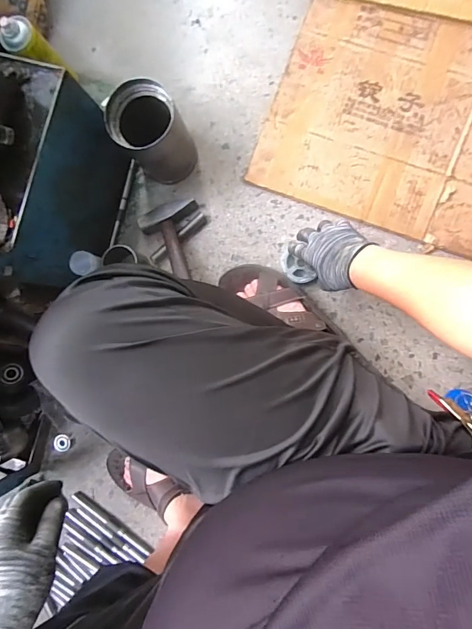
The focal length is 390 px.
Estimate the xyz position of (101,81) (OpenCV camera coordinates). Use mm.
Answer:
(-288, -498, 834)

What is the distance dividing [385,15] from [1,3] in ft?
2.435

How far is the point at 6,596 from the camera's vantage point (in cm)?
38.3

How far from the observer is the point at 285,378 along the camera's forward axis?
358 mm

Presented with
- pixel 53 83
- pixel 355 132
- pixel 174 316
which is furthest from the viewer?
pixel 355 132

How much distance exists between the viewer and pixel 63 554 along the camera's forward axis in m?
0.812

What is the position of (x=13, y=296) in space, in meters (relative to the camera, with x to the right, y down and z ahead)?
(-0.393, -0.031, 0.691)

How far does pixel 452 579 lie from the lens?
16.9 cm

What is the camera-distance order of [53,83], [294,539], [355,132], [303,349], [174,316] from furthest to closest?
[355,132] → [53,83] → [303,349] → [174,316] → [294,539]

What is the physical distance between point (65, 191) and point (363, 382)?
22.26 inches

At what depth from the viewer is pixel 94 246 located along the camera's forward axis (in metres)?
0.773

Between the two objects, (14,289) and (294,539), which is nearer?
(294,539)

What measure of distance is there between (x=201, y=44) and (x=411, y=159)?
0.494 meters

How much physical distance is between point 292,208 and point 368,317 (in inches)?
10.39

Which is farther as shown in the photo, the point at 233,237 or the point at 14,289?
the point at 233,237

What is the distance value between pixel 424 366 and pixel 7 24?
38.15 inches

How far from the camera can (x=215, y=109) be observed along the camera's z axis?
0.805 m

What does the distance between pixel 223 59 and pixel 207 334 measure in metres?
0.705

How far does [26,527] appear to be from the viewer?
42.7 centimetres

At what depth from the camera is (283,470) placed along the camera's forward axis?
0.335 meters

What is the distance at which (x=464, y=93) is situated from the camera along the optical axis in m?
0.733

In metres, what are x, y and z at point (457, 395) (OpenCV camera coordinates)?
(0.253, 0.093, 0.446)

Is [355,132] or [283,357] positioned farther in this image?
[355,132]
